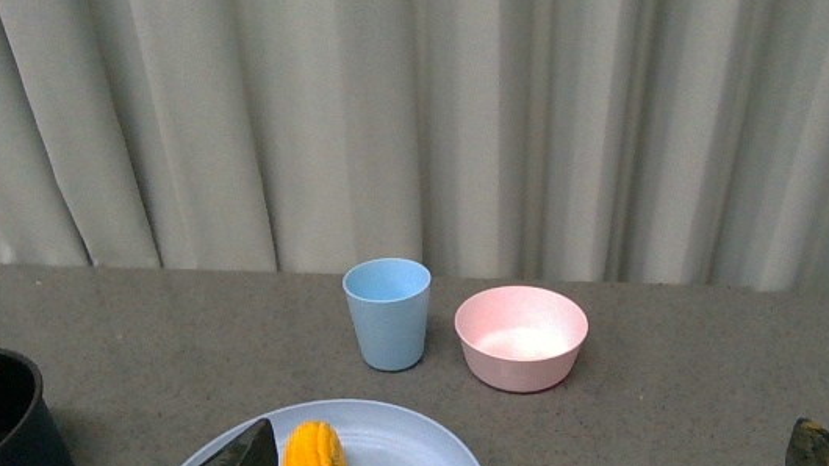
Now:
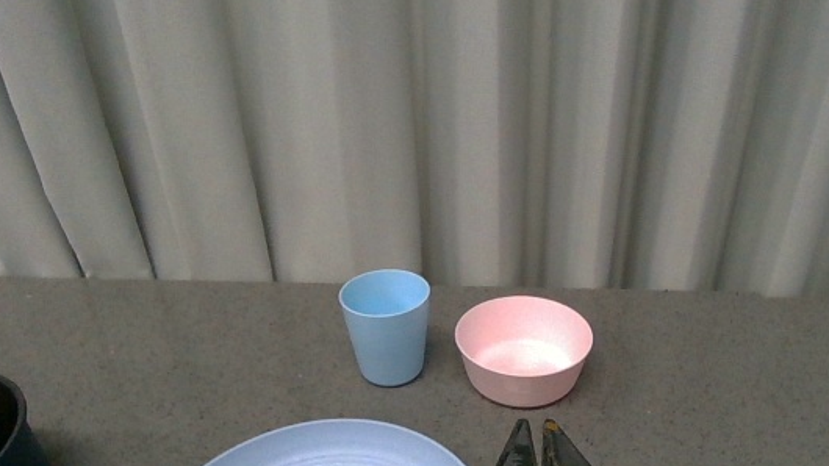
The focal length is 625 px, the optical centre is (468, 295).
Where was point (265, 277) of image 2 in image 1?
[269, 267]
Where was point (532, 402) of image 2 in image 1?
[529, 387]
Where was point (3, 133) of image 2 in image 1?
[17, 123]
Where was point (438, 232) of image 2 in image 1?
[439, 224]
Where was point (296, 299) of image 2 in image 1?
[300, 288]
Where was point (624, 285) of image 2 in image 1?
[620, 278]
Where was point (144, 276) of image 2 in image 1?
[151, 264]
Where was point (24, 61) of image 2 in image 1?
[39, 53]
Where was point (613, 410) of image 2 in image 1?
[607, 395]
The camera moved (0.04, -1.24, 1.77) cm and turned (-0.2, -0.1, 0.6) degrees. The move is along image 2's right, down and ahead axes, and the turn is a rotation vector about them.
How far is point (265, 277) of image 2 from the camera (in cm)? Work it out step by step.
Match in image 1: (269, 267)
Lens distortion: small
Corrected for the turn = (269, 267) rotated by (0.2, 0.1, -0.6) degrees = (270, 267)
Parallax in y = 267 - 277 = -10 px
Pixels from centre = 267 - 295 = -28 px
Depth = (focal length × move down - pixels from centre × move ahead) / parallax = (625 × (-1.24) - (-28) × 1.77) / (-10) = (-775 - (-49.56)) / (-10) = -725.44 / (-10) = 72.5 cm
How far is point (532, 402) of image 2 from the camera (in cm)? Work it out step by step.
Match in image 1: (529, 387)
Lens distortion: small
Corrected for the turn = (529, 387) rotated by (0.2, 0.1, -0.6) degrees = (531, 384)
Parallax in y = 384 - 402 = -18 px
Pixels from centre = 384 - 295 = 89 px
Depth = (focal length × move down - pixels from centre × move ahead) / parallax = (625 × (-1.24) - 89 × 1.77) / (-18) = (-775 - 157.53) / (-18) = -932.53 / (-18) = 51.8 cm
